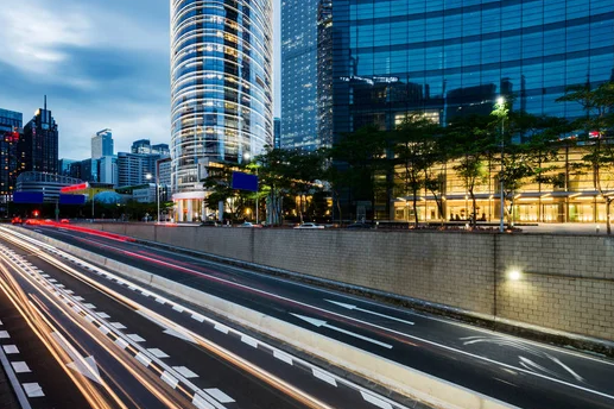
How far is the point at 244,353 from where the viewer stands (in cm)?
928

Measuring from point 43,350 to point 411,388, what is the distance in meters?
10.2

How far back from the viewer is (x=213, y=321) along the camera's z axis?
12.0m

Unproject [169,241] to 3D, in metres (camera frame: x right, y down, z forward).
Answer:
(-15.43, 4.24, 35.93)

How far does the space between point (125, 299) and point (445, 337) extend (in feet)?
45.9

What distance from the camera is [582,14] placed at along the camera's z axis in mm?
54549

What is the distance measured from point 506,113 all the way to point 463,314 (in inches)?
560

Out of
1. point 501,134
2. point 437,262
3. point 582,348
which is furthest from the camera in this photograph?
point 501,134

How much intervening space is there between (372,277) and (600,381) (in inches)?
417

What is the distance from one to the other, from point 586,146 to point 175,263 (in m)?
28.9

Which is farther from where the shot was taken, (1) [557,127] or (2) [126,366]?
(1) [557,127]

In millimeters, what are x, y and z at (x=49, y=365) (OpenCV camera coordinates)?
(-6692, 4187, 8167)

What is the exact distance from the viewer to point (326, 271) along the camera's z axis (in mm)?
20831

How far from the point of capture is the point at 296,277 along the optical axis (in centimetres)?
2193

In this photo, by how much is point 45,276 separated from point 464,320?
23424mm

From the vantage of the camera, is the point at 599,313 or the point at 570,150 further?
the point at 570,150

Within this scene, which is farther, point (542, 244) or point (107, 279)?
point (107, 279)

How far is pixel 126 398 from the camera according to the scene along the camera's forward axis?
22.3ft

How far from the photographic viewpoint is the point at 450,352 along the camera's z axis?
10.3m

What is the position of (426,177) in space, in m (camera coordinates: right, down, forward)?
(11.93, -2.60, 32.44)

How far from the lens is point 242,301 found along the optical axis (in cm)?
1541

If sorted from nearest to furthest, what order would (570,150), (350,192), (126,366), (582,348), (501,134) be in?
(126,366) < (582,348) < (501,134) < (570,150) < (350,192)

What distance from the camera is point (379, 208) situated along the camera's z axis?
203ft
